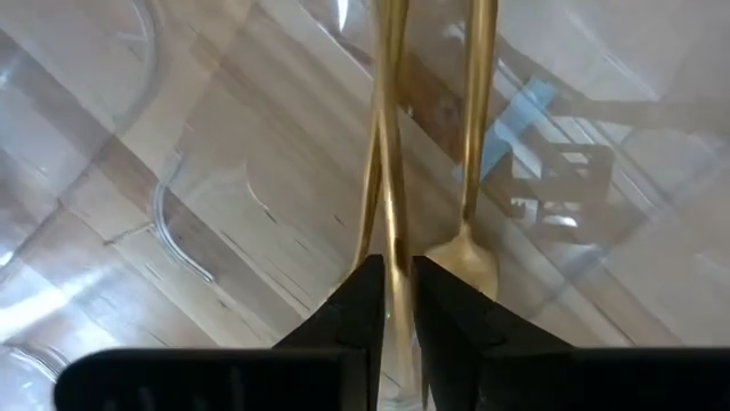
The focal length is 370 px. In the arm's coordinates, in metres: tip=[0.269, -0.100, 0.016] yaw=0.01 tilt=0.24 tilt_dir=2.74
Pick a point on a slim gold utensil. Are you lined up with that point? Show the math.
Slim gold utensil: at (460, 256)
Where the gripper would land: (411, 241)
Gap right in the image: about 0.017 m
Gap up in the image: about -0.003 m
Image right, in the arm's axes = (cos(yaw), sin(yaw)) = (cos(0.01), sin(0.01)) = (1.000, 0.010)
Image up, in the arm's axes = (-sin(yaw), cos(yaw)) = (-0.010, 1.000)
Move = gap right * image right + gap up * image up = 0.017 * (1.000, 0.010) + (-0.003) * (-0.010, 1.000) = (0.017, -0.003) m
Goal = tip + move = (0.269, -0.100) + (0.017, -0.003) = (0.286, -0.103) m
Length of the move = sqrt(0.017^2 + (-0.003)^2) = 0.017 m
Lined up (within 0.02 m)? 0.017 < 0.02, so yes
